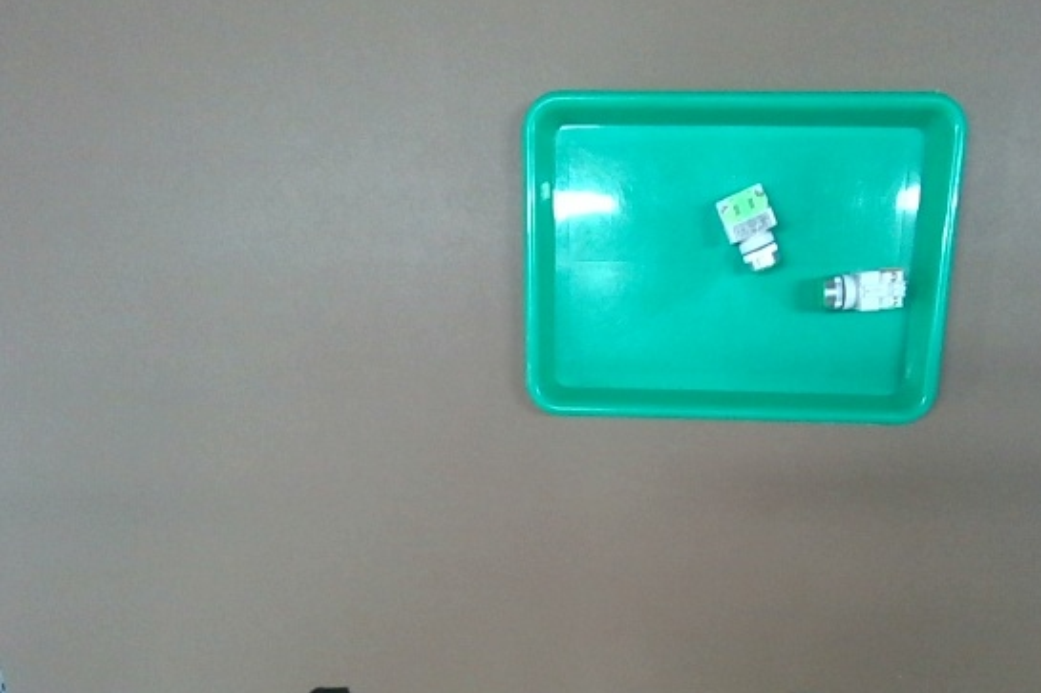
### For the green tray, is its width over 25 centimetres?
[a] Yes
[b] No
a

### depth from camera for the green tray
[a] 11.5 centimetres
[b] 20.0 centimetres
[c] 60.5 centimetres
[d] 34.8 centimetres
c

